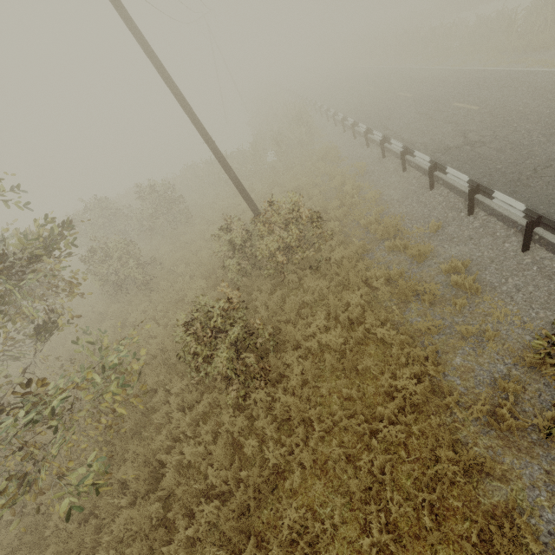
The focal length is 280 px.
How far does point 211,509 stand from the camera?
196 inches

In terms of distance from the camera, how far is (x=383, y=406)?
5504 millimetres

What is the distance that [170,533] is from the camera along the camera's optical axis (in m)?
5.41

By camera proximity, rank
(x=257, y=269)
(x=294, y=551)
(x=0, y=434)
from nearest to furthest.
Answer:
(x=0, y=434) < (x=294, y=551) < (x=257, y=269)

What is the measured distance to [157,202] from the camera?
16016 millimetres

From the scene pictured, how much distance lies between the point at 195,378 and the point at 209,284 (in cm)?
401

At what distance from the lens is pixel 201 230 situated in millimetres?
15172

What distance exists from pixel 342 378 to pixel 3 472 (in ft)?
21.9

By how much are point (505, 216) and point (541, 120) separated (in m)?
5.26

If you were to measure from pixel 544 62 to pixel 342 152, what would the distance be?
976 cm

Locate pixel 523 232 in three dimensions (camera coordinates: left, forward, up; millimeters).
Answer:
(-5990, 6762, 1088)

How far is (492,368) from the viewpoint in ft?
16.5

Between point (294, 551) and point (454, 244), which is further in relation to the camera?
point (454, 244)

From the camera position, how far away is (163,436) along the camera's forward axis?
6.55 m

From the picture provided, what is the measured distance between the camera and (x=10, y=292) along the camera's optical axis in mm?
5398

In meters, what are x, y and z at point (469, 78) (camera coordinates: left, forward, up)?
(-10.36, 14.97, 10.74)

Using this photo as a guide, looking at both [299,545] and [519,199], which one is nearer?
[299,545]

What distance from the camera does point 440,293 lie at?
6.17 metres

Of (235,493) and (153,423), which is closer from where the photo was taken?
(235,493)

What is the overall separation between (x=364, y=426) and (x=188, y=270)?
9570 mm

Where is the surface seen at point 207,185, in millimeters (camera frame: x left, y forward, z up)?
(5102, 20281, 6750)

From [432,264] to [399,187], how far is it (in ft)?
14.7

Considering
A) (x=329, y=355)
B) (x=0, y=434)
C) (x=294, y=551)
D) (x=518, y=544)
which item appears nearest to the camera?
(x=518, y=544)
